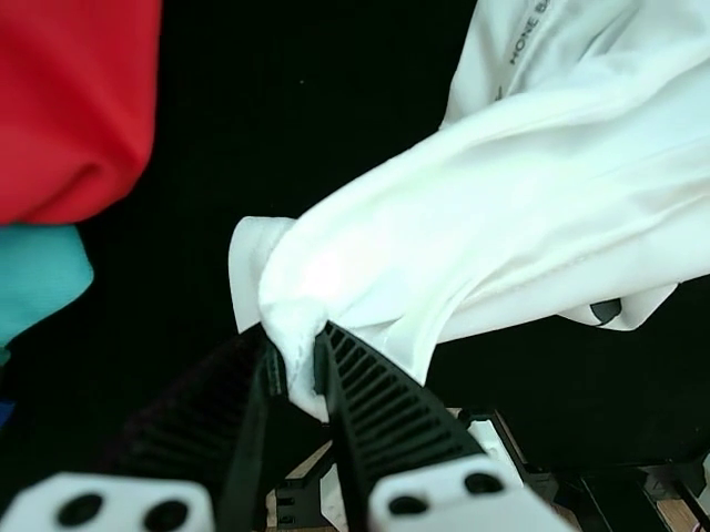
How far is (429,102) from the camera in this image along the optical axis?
19.0 centimetres

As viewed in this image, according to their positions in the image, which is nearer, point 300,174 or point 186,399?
point 186,399

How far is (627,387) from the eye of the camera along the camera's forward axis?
286mm

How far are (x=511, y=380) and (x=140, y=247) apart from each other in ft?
0.682

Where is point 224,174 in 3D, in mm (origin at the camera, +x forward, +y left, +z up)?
(202, 52, 35)

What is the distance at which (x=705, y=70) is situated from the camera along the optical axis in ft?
0.530

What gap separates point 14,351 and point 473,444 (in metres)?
0.235

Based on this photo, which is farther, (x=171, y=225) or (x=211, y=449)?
(x=171, y=225)

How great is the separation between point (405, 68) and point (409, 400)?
13.3cm

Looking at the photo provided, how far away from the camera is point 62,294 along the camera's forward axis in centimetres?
20.6

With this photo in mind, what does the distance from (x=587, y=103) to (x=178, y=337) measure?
194 mm

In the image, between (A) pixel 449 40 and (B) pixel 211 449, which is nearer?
(B) pixel 211 449

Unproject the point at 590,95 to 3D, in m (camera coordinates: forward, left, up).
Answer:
(0.154, -0.072, 0.051)

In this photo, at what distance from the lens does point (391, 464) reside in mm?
83

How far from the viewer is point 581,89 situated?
15.4 centimetres

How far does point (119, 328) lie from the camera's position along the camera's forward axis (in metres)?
0.233

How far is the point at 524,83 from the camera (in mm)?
160

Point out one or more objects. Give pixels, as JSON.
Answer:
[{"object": "teal shirt", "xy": [39, 278]}, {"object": "white shirt", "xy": [521, 187]}]
